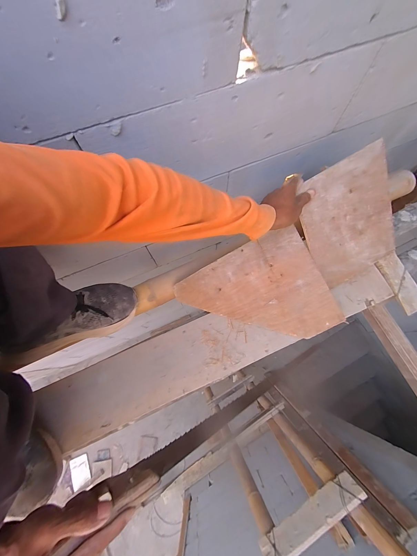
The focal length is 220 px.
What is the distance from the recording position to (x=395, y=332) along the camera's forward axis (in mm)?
611

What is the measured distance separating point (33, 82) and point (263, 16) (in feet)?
1.036

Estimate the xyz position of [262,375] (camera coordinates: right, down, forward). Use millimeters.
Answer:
(502, 913, 2106)

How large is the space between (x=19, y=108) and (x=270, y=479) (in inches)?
77.85

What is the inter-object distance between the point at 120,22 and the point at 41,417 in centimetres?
66.5

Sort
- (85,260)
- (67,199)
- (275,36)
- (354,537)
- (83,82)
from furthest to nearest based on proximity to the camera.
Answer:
(354,537) > (85,260) > (275,36) > (83,82) > (67,199)

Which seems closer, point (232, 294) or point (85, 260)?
point (232, 294)

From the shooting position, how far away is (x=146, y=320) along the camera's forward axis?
1.000 meters

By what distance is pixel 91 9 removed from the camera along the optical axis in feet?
0.793

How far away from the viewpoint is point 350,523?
86.9 centimetres

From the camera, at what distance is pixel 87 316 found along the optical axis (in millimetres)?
458

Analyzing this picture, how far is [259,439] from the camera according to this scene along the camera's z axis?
6.192 feet

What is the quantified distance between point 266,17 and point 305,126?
277 millimetres

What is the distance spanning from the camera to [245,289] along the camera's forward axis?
50.7 centimetres

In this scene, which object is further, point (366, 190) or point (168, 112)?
point (366, 190)

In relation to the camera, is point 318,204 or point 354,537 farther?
point 354,537

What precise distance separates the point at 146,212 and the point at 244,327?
0.349 metres

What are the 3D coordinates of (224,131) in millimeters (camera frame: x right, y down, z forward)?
(32, -297, 454)

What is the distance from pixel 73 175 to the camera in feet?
0.659

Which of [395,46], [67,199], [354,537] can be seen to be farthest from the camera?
[354,537]

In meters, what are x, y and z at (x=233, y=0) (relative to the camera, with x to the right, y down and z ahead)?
(0.031, -0.350, 0.284)

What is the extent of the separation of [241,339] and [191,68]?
1.609 feet

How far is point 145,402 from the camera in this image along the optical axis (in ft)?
1.547
